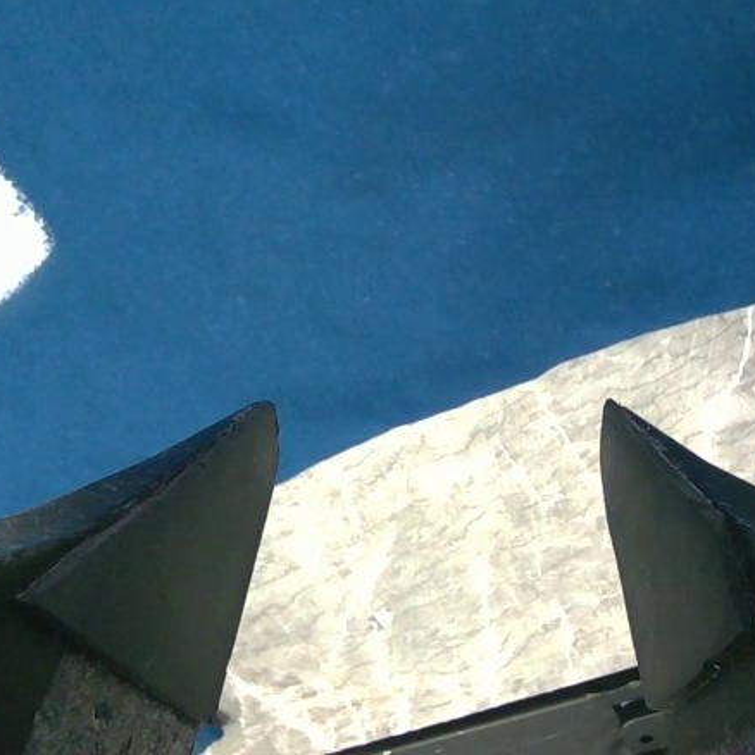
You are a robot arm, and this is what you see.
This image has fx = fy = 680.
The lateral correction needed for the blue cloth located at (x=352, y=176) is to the left.
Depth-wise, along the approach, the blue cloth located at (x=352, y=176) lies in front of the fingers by 9.8 cm.
